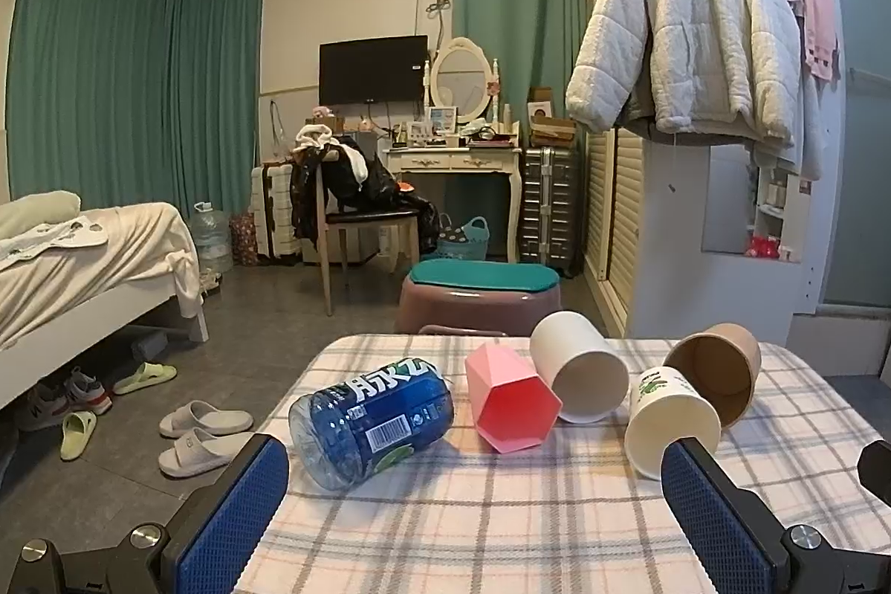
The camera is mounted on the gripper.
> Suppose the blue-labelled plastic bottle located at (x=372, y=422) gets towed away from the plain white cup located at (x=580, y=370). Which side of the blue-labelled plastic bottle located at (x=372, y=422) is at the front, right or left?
Left
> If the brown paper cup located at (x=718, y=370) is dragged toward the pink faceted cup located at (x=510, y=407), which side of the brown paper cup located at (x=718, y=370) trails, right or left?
Right
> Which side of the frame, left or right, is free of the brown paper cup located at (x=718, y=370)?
Left
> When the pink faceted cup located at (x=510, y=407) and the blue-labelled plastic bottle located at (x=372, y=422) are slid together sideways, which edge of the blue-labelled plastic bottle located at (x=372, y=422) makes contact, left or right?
Right
